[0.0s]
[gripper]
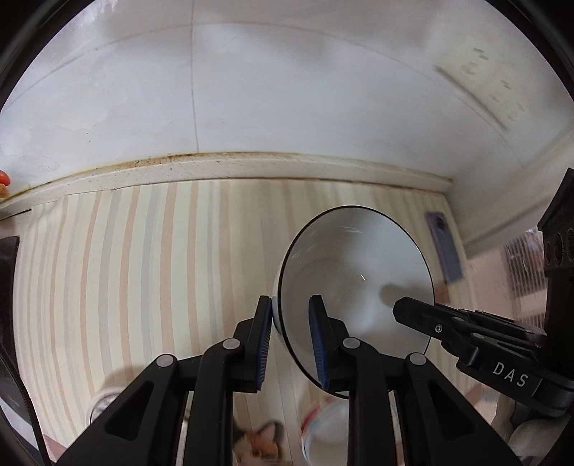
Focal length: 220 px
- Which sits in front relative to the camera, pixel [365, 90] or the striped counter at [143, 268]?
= pixel [365, 90]
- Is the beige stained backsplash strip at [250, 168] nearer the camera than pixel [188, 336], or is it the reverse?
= pixel [188, 336]
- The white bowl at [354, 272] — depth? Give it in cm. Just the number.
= 15.9
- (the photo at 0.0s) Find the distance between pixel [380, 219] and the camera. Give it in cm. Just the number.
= 15.5
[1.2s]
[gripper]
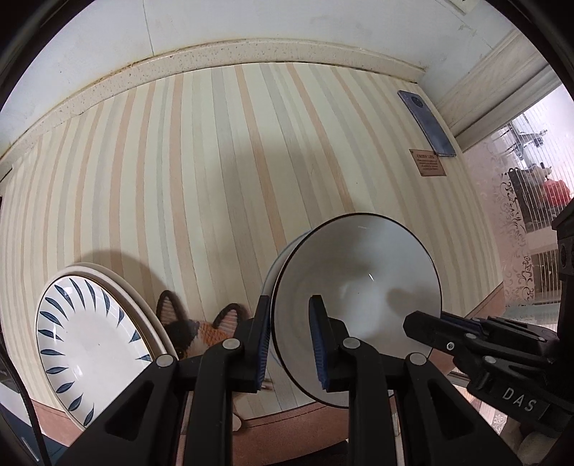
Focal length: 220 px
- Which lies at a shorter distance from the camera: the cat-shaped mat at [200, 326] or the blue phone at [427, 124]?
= cat-shaped mat
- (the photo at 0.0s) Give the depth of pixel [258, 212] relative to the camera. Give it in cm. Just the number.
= 31.6
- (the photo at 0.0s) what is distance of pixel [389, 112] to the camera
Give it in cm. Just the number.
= 25.1
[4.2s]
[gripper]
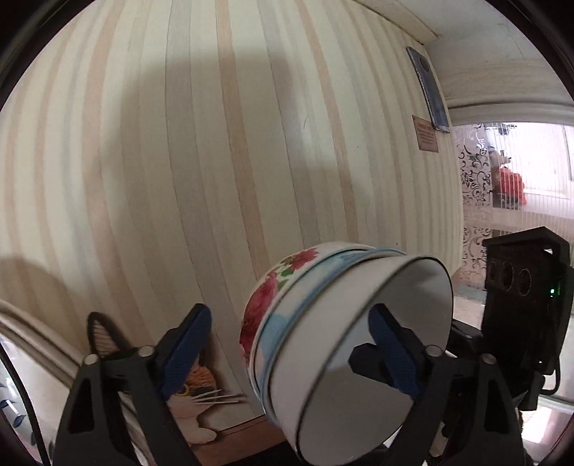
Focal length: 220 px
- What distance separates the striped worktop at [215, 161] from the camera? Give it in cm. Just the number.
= 12.4
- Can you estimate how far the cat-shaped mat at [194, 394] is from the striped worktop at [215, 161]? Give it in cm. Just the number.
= 17.4
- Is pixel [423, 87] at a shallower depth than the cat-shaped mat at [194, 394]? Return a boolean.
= False
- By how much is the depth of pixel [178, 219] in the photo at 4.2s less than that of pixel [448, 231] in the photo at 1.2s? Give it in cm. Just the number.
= 15.1
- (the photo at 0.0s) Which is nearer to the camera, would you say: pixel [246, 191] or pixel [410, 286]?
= pixel [410, 286]
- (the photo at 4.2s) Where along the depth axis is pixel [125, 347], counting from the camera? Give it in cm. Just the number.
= 10.6
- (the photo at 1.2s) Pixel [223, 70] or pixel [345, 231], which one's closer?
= pixel [345, 231]
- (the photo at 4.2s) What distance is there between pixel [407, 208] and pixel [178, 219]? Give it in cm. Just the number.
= 23.2
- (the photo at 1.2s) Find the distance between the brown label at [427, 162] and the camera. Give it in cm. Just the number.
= 28.7
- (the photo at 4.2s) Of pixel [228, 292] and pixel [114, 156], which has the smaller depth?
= pixel [114, 156]
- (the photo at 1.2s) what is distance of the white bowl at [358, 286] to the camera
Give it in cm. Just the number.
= 16.2
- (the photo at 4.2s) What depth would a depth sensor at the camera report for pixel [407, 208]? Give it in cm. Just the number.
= 22.7
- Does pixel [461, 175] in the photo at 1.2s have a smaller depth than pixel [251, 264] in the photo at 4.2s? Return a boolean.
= False
